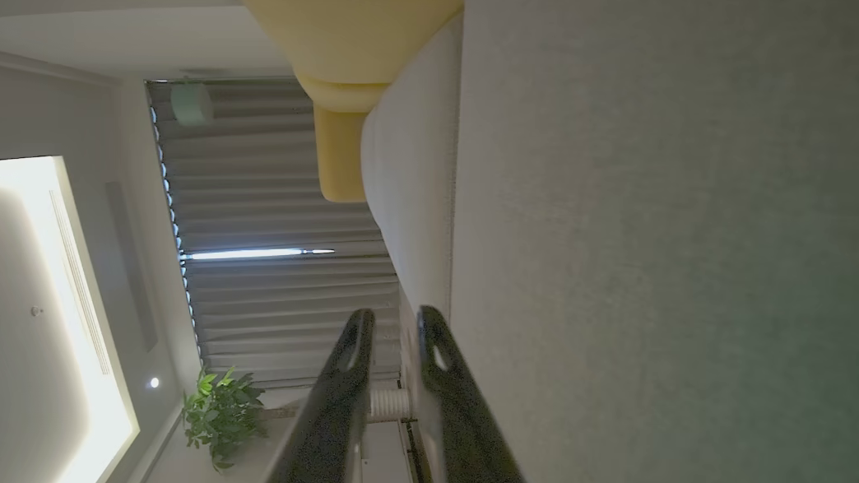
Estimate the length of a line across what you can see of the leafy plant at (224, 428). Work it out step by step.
Physical size ≈ 75.0 cm
Edge pixels: (222, 376), (227, 468)
Apparent size = √((227 - 222)² + (468 - 376)²) = 92 px
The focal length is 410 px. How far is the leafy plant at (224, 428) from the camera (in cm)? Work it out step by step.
Depth = focal length × physical size / apparent size = 410 × 75.0 / 92 = 334.2 cm
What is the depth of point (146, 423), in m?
3.492
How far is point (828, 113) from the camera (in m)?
0.081
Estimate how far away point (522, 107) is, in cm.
22.3
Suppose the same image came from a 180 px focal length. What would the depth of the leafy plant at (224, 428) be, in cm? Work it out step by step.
Depth = focal length × physical size / apparent size = 180 × 75.0 / 92 = 146.7 cm
